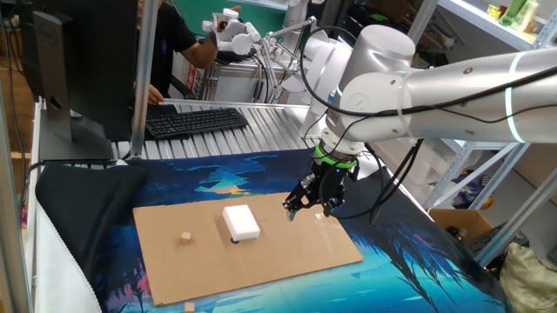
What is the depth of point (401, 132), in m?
0.52
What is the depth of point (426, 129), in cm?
49.4
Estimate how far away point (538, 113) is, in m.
0.39
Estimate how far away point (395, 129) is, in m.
0.52
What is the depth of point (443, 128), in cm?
47.3
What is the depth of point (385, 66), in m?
0.61
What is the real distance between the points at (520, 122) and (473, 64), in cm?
8.6
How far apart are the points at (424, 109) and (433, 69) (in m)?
0.05
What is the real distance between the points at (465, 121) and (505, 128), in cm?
4.2
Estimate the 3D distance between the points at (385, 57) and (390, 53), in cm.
1.0
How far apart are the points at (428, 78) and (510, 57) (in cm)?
8.9
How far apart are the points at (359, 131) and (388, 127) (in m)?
0.05
